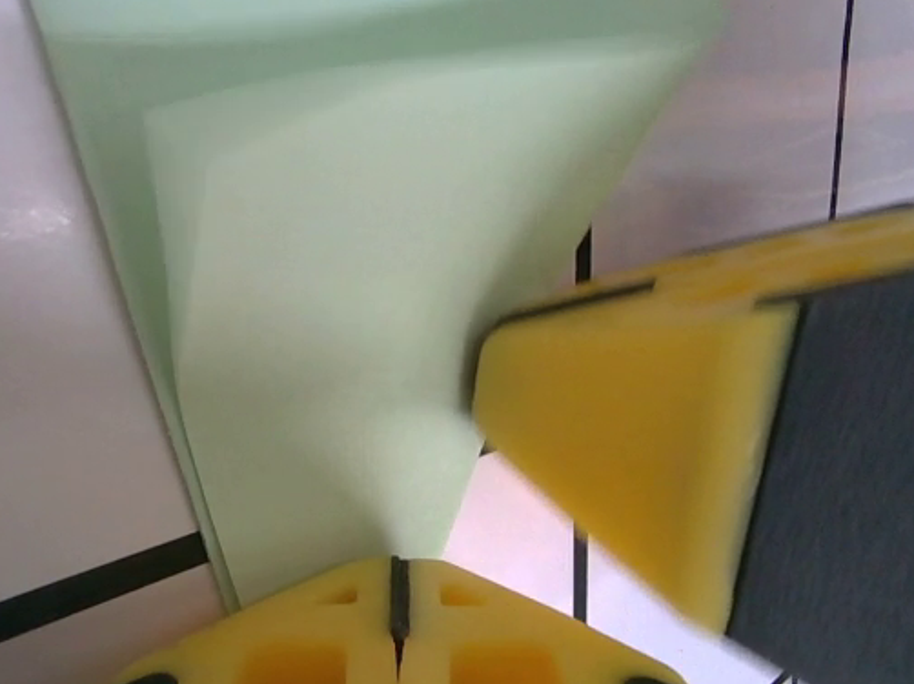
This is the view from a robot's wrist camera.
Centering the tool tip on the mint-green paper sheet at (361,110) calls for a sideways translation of 0.005m to the left.
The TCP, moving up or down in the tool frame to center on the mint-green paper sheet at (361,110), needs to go 0.059m up.
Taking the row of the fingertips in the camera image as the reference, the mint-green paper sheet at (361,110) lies above it.
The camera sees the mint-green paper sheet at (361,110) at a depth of 0.083m.
